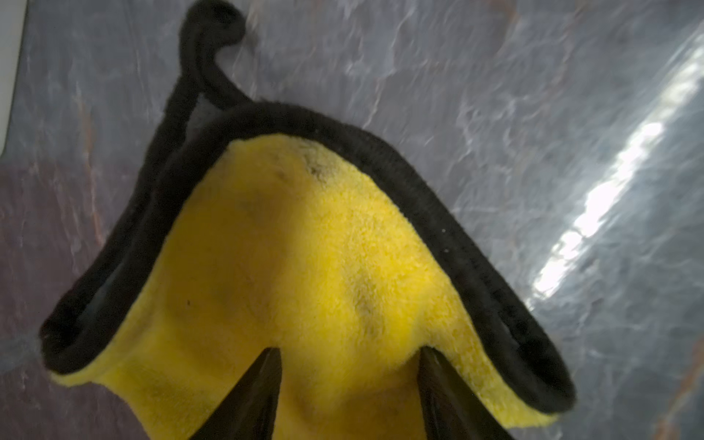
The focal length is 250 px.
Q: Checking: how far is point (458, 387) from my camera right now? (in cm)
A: 7.1 centimeters
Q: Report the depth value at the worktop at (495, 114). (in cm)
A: 8.0 centimeters
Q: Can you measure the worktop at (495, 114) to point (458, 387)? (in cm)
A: 7.9 centimeters
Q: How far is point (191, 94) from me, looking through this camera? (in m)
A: 0.108 meters
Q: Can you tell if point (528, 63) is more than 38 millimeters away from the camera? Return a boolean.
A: True
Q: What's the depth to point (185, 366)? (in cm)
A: 10.6 centimeters
